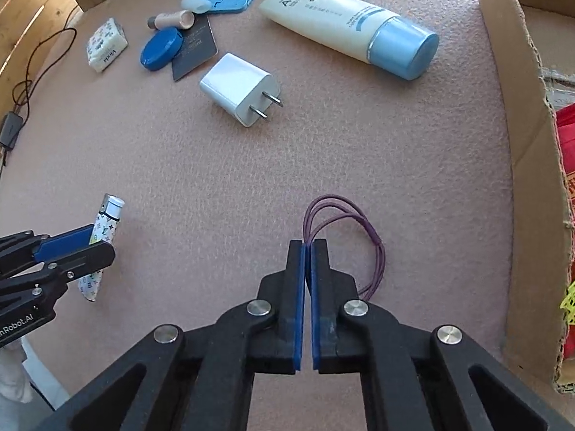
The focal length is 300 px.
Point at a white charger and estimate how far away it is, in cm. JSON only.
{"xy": [240, 90], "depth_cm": 18.2}
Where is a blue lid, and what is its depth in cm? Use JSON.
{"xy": [162, 49], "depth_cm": 24.8}
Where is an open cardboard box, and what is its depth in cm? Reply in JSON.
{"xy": [529, 107], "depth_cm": 10.7}
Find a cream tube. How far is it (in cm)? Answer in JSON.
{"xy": [345, 29], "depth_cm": 17.2}
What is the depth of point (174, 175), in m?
0.204
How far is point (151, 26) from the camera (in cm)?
28.2
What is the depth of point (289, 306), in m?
0.085
